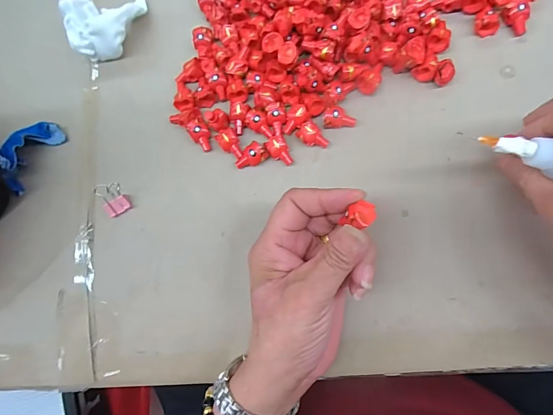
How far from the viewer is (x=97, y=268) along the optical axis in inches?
10.99

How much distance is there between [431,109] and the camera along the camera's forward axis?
10.27 inches

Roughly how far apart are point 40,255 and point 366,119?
0.292m

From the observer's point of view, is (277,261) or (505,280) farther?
(505,280)

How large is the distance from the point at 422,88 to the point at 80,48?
0.942 feet

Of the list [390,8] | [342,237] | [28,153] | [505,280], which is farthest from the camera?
[28,153]

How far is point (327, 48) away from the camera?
0.253 metres

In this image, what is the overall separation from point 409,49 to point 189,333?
27.5 cm

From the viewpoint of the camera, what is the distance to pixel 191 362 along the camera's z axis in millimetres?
264

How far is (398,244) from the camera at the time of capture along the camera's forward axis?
0.250 meters

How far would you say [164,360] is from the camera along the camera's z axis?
0.267 metres

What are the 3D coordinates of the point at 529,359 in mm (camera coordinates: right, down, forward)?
(179, 108, 230)

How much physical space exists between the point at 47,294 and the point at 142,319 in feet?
0.269

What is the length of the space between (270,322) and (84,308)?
17.4cm

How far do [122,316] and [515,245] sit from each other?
0.302m

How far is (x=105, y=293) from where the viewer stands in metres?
0.274

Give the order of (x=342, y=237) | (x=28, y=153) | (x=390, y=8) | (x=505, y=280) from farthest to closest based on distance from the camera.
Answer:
(x=28, y=153) → (x=390, y=8) → (x=505, y=280) → (x=342, y=237)

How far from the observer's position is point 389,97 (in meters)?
0.266

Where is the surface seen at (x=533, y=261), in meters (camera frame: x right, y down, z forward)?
(0.180, 0.038, 0.229)

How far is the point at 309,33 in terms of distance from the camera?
26.1 cm

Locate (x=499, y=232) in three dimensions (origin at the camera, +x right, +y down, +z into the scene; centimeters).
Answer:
(16.0, 1.8, 23.6)

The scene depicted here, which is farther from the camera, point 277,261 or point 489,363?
point 489,363
